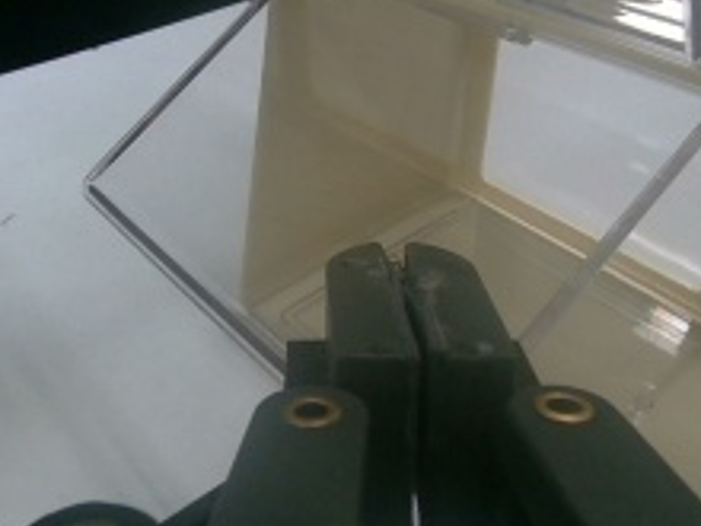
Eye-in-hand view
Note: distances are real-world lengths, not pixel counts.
direct distance the spot at x=673, y=224–the spot at x=4, y=460 ... 11 in
the spot at x=683, y=498 to the spot at x=543, y=301 straight line ... 8 in
the spot at x=4, y=460 distance from viewpoint ... 8 in
point-to-point distance the spot at x=565, y=451–the spot at x=151, y=476 ... 7 in
the spot at x=151, y=476 distance to camera ... 8 in
foreground pick, the spot at x=543, y=301 vs the spot at x=301, y=508 ... the spot at x=301, y=508
depth to the spot at x=565, y=451 ... 3 in
the spot at x=683, y=498 z distance from camera ... 2 in
